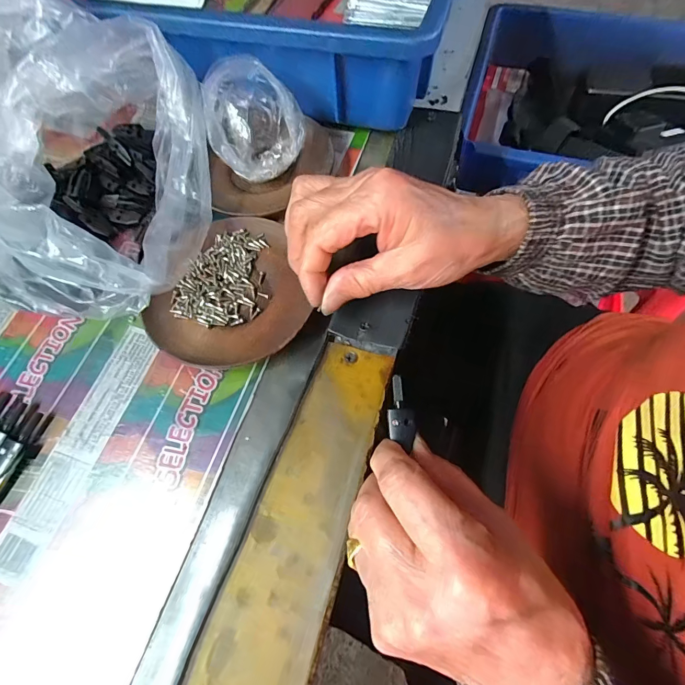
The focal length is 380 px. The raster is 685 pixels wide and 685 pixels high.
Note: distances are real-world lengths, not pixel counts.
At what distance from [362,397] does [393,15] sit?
0.398m

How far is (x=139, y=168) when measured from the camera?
29.8 cm

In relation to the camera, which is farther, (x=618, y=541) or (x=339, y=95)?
(x=339, y=95)

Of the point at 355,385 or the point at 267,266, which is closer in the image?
the point at 355,385

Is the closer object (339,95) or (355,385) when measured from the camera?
(355,385)

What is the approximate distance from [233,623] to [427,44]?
353 mm

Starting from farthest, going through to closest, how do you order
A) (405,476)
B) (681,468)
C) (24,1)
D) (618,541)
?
(24,1) → (618,541) → (681,468) → (405,476)

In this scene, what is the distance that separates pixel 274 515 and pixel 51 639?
0.398ft

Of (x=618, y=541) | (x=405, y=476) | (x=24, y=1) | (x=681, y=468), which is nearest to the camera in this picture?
(x=405, y=476)

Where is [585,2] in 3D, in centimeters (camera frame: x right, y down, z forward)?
(104.2, -145.8, 161.2)

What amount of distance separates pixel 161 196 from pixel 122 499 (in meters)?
0.209

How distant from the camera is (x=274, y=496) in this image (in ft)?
0.692

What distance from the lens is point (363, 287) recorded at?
21.5 centimetres

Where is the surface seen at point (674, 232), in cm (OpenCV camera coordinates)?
(22.1, -7.3, 25.0)

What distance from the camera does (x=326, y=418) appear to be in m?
0.227

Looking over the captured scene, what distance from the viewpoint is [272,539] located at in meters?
0.204

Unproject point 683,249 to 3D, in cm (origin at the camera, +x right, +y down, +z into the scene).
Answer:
(23.3, -6.3, 25.6)

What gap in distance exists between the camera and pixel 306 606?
188 millimetres

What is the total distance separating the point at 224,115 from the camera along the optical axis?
0.946ft

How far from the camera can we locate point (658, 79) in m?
0.476

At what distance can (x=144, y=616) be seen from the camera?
0.614 feet

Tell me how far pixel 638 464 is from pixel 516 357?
0.716 ft

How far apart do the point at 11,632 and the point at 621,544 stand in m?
0.327
